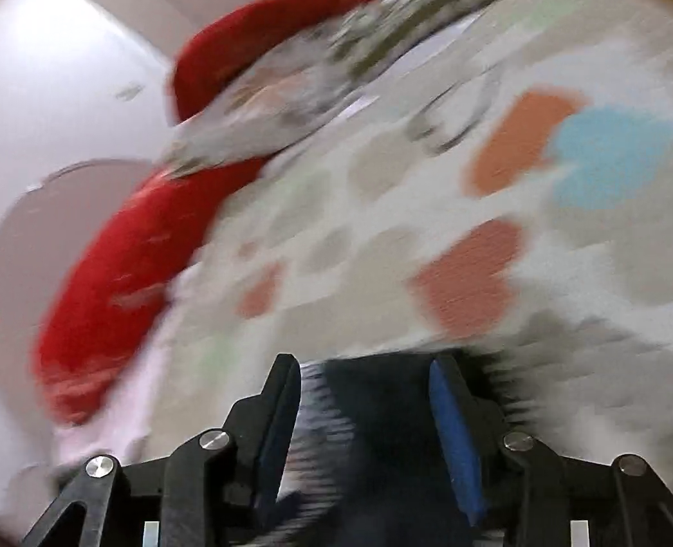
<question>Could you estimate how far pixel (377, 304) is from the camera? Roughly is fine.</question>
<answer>Approximately 12 in.</answer>
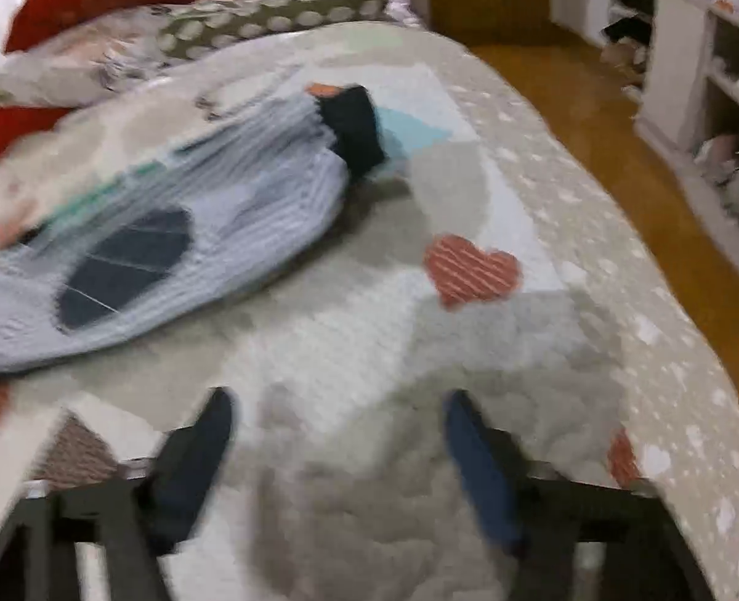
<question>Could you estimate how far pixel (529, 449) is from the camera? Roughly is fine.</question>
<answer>Approximately 5 in.</answer>
